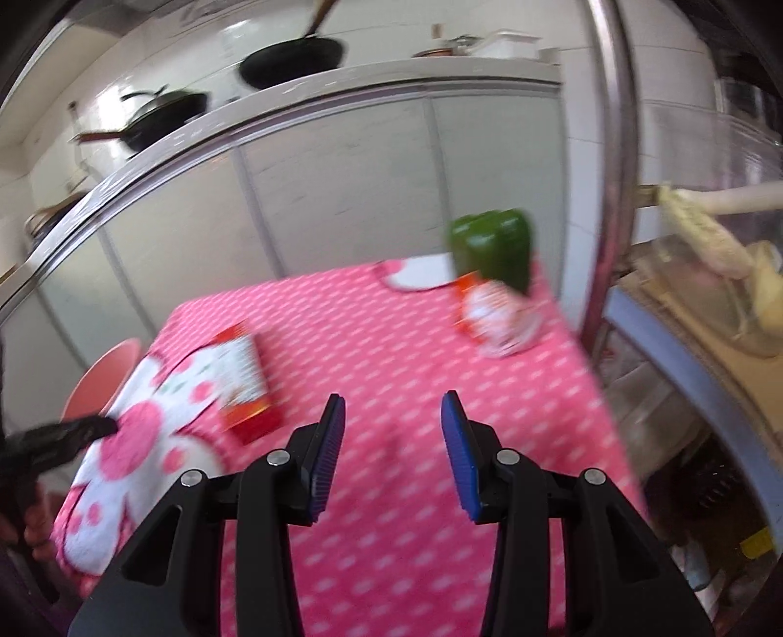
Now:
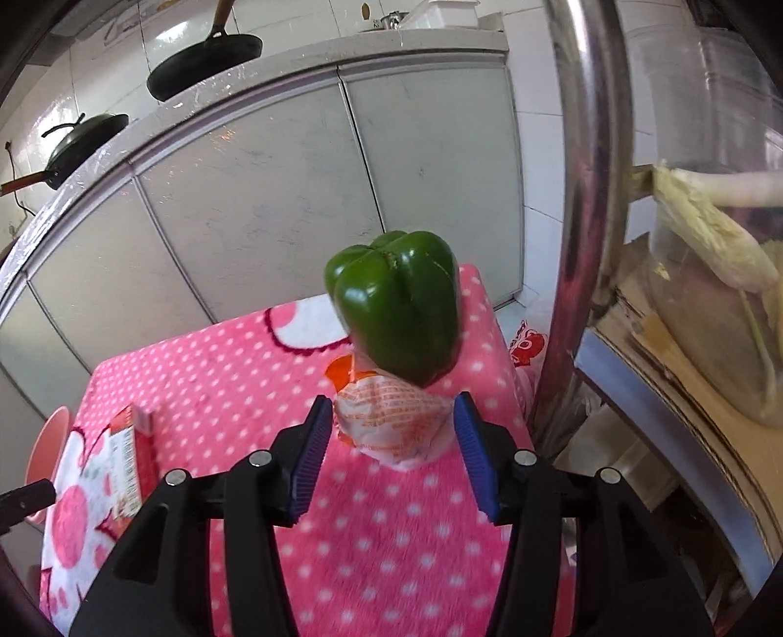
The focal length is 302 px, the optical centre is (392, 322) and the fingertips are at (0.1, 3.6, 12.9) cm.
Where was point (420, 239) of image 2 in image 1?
[517, 213]
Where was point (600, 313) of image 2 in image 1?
[620, 275]
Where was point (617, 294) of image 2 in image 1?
[633, 267]
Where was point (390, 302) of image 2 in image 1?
[500, 245]
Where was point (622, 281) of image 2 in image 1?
[635, 261]
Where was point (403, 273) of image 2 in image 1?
[506, 231]
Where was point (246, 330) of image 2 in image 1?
[359, 275]
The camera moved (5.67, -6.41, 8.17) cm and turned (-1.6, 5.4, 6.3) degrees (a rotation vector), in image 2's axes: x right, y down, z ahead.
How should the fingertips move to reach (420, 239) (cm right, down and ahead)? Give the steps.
In image 1: (517, 213)
Lens distortion: too large to triangulate
Depth ≈ 14.5 cm
Right of the camera = (x - centre x) · depth / focal length = (420 - 392) · 14.5 / 302 = 1.3 cm
Down from the camera = (y - centre y) · depth / focal length = (239 - 322) · 14.5 / 302 = -4.0 cm
From the fingertips = (right, down, depth) - fingertips = (1.3, -4.0, 14.5) - (0.1, 3.6, 12.9) = (1.2, -7.6, 1.6) cm
Is that point where the fingertips would close? no
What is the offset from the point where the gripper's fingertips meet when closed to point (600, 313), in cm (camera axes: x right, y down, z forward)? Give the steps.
In image 1: (620, 275)
Lens distortion: too large to triangulate
Depth ≈ 14.7 cm
Right of the camera ≈ 12.3 cm
Down from the camera ≈ -0.6 cm
From the fingertips = (right, down, depth) - fingertips = (12.3, -0.6, 14.7) - (0.1, 3.6, 12.9) = (12.2, -4.2, 1.8) cm
Is that point where the fingertips would close? no
